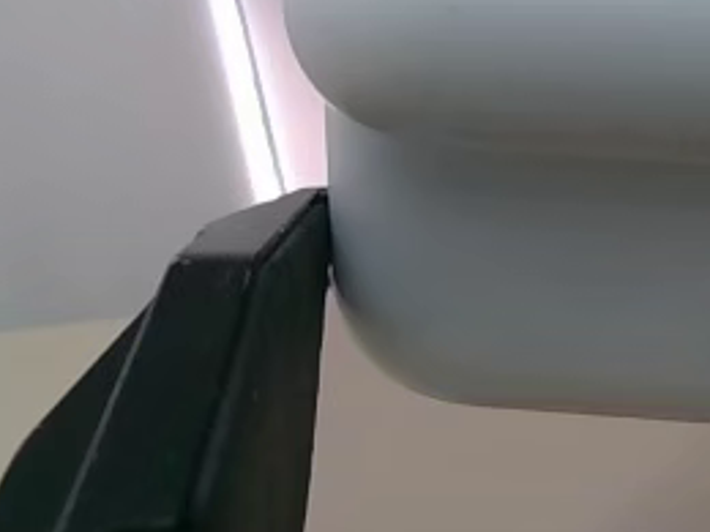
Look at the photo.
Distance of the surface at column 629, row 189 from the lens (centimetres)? 8.8 centimeters.
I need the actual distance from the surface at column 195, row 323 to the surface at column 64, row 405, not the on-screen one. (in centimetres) 1.0 centimeters.
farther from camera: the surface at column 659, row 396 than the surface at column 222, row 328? Yep.
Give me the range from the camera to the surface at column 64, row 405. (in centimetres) 7.0 centimeters.
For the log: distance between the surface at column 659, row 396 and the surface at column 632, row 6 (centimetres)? 3.8 centimeters.
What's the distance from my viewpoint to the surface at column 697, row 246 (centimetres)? 8.8 centimeters.
